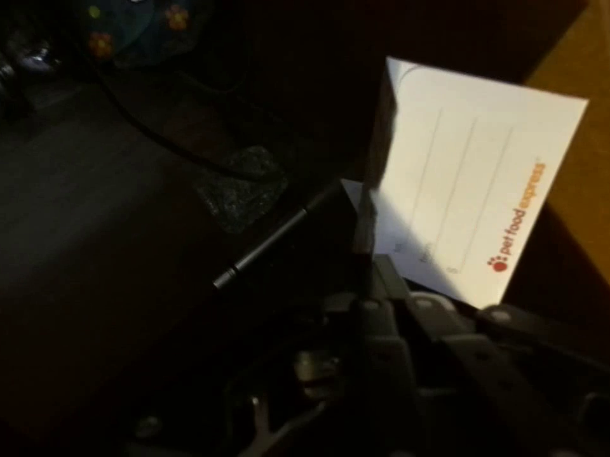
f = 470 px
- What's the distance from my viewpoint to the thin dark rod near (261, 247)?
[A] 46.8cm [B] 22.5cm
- A
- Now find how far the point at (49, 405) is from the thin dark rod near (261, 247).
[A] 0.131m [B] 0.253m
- B
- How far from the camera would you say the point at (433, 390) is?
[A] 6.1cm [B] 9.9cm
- B
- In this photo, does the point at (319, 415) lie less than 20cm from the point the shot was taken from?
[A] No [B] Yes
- B
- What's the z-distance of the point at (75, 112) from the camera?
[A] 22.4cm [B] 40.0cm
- B
